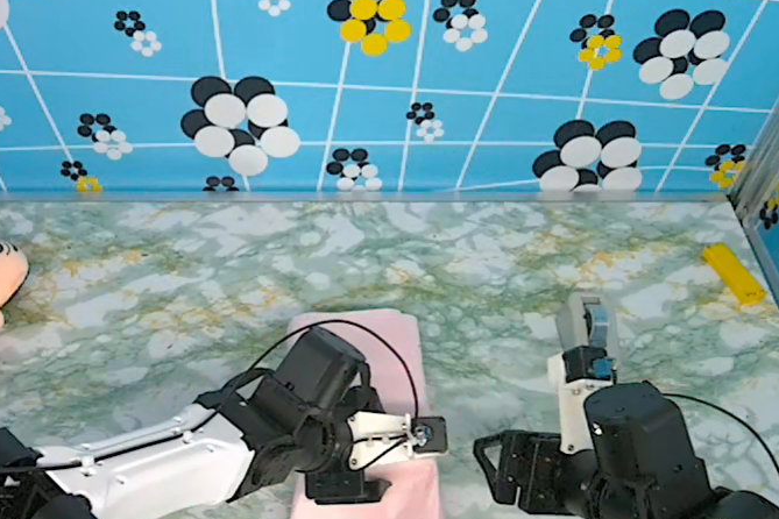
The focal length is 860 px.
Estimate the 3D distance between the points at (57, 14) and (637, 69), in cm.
74.0
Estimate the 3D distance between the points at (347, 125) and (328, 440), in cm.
55.1
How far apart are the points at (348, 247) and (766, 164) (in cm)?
59.8
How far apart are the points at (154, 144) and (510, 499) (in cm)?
70.8
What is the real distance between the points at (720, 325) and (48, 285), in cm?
86.5
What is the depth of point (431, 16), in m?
1.059
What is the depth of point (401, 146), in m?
1.212
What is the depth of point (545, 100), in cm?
114.4
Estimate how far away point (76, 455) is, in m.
0.533
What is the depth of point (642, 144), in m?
1.211
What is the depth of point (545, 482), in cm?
73.2
